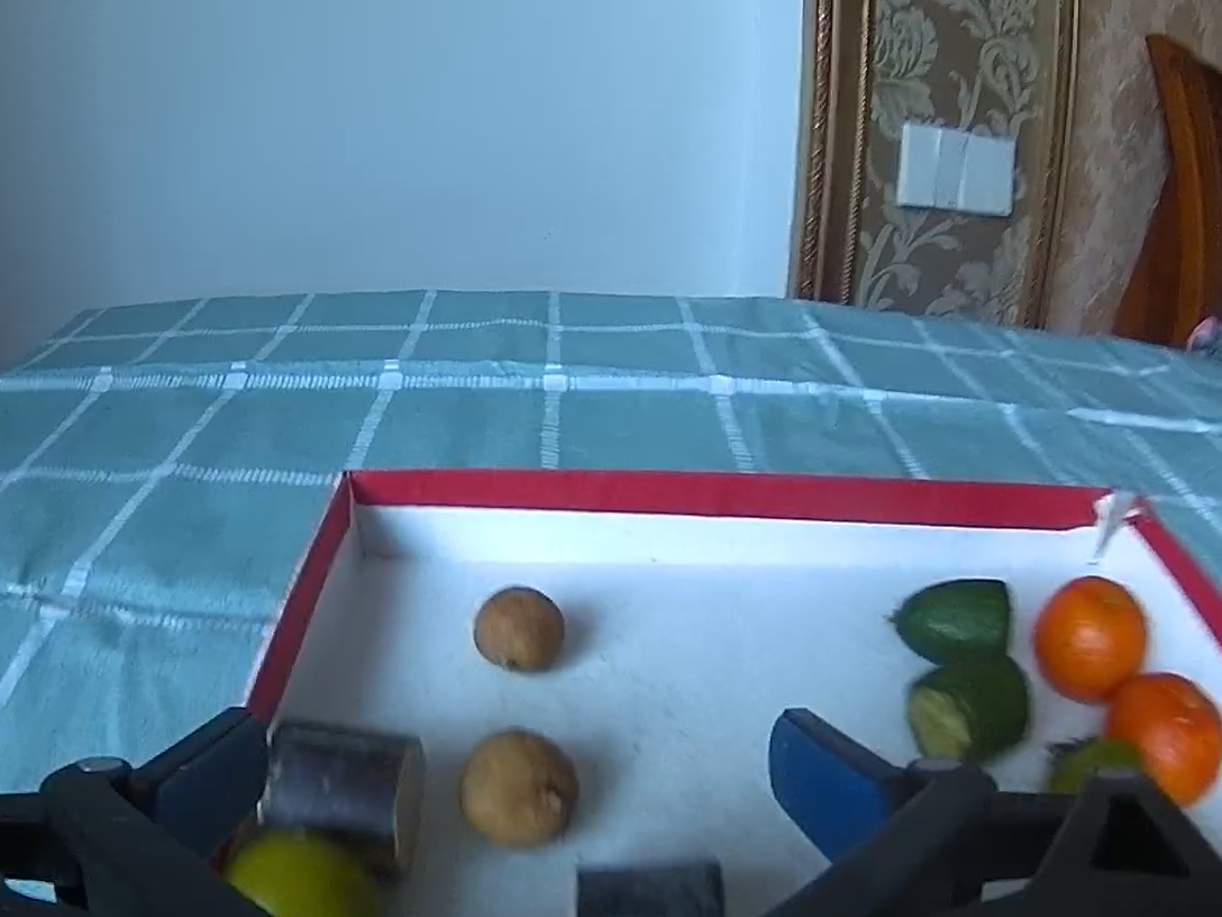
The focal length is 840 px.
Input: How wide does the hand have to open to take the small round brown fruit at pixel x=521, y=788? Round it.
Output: approximately 0.03 meters
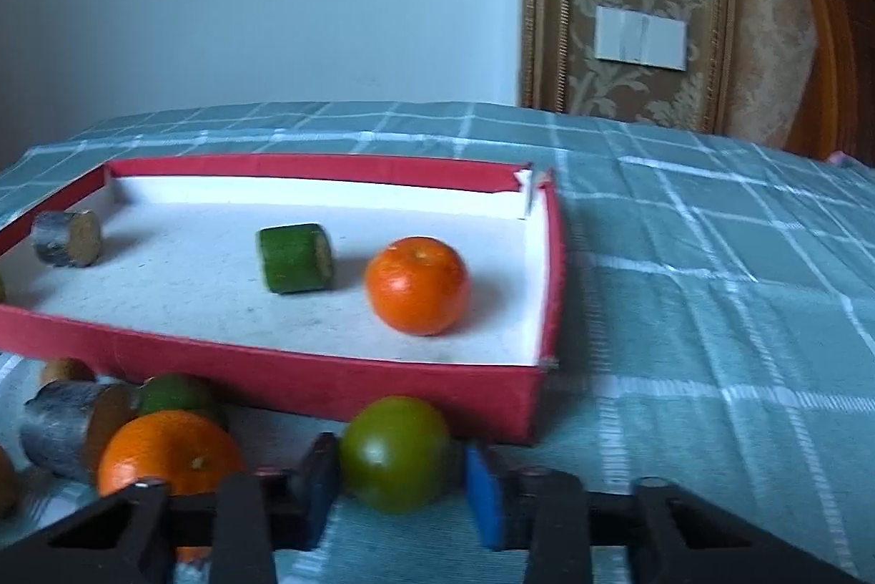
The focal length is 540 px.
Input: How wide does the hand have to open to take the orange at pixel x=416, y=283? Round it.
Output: approximately 0.04 meters
